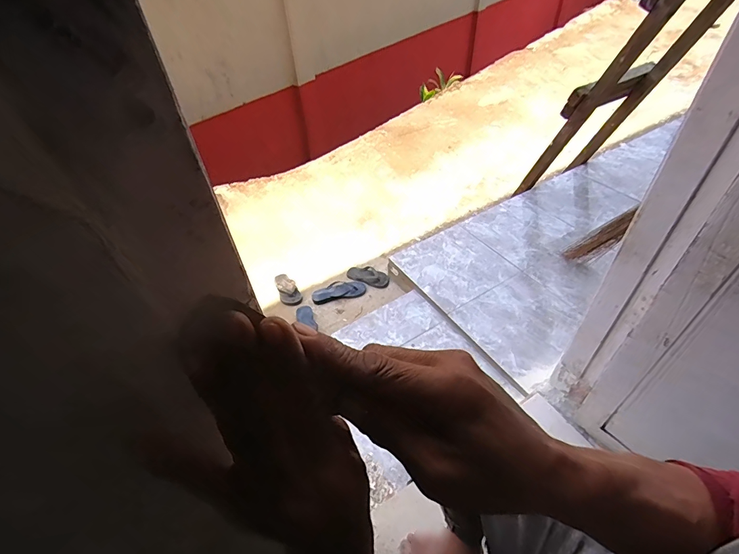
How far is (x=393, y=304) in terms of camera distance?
1.54 meters

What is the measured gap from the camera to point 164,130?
0.467 ft

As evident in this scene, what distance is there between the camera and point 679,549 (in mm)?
277

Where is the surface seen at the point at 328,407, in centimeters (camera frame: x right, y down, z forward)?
(-2.2, 7.2, 21.7)

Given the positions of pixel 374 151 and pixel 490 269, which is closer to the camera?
pixel 490 269

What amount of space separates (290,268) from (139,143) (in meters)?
1.95

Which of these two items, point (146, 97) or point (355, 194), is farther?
point (355, 194)

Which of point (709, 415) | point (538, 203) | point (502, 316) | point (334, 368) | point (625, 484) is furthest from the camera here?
point (538, 203)

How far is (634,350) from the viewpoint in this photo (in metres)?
0.84

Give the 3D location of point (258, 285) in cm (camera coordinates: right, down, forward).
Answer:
(-55.7, 4.5, 197.4)

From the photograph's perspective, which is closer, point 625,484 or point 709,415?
point 625,484

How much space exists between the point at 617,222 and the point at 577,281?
30.2cm

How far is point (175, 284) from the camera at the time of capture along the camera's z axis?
7.29 inches

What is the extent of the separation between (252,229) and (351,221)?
0.53m

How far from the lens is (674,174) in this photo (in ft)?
2.24

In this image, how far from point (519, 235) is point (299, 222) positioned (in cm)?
112.1

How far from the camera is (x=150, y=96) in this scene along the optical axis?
135 mm

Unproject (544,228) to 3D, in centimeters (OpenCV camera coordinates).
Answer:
(78.8, -21.7, 176.9)

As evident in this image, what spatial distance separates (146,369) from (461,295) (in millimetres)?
1396

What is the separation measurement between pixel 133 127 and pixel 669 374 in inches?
38.09

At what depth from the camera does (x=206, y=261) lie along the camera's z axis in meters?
0.19

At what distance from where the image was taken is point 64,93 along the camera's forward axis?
124 mm

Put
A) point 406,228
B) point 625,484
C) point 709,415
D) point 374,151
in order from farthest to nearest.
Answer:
1. point 374,151
2. point 406,228
3. point 709,415
4. point 625,484
